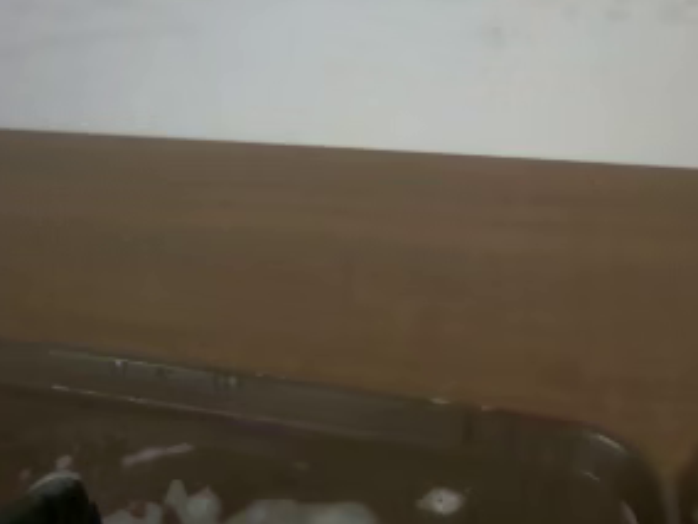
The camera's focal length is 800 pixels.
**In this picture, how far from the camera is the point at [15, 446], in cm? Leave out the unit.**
37.9

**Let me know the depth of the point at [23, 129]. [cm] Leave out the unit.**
74.7

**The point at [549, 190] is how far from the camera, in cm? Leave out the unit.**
57.0

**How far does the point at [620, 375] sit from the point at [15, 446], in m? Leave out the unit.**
0.281

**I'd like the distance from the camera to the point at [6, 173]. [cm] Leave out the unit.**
66.5

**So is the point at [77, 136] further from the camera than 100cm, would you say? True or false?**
false

